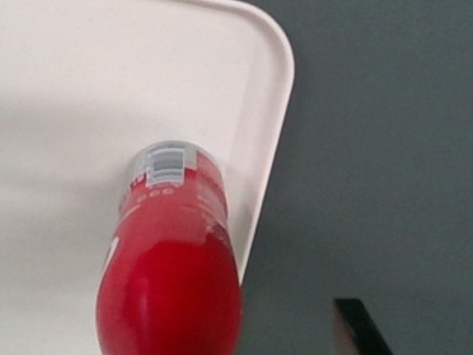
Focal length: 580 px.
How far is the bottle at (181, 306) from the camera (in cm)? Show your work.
Actual span ≈ 4.2 cm
Opposite edges: (97, 306), (241, 306)
Span in pixels = 241 − 97 = 144 px
Depth = focal length × actual span / span in pixels = 580 × 4.2 / 144 = 16.9 cm
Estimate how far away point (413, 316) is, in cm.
29.8
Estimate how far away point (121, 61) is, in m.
0.26
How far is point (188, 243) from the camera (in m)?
0.18
